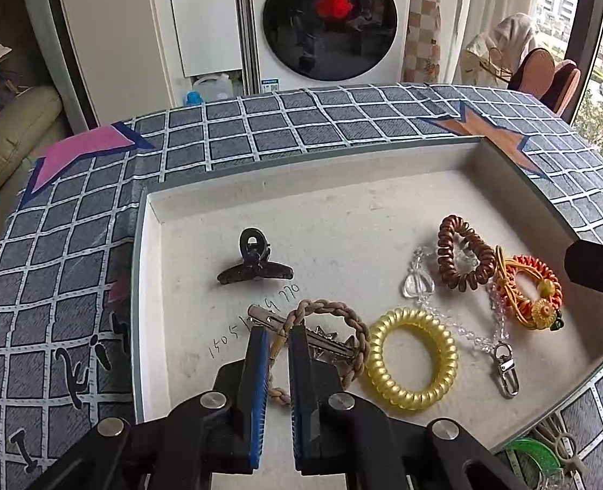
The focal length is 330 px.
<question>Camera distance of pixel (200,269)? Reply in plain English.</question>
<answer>Relative to the camera, pixel (200,269) sits at a depth of 20.5 cm.</answer>
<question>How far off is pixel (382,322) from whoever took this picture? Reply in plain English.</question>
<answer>The distance between the lens and pixel (382,322) is 17.3 cm.</answer>
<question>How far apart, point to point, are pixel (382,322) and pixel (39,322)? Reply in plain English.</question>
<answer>The vector from pixel (382,322) to pixel (39,322) has a length of 22.9 cm.</answer>
